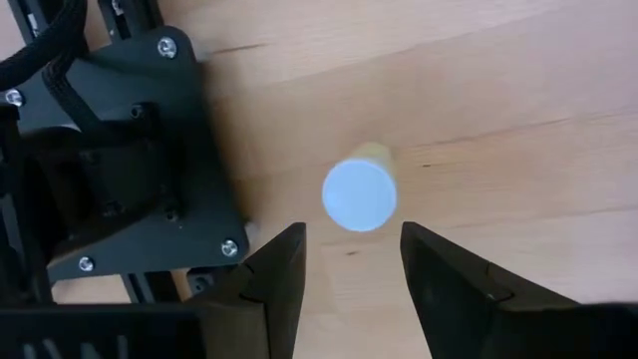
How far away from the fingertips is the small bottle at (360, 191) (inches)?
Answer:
~0.6 in
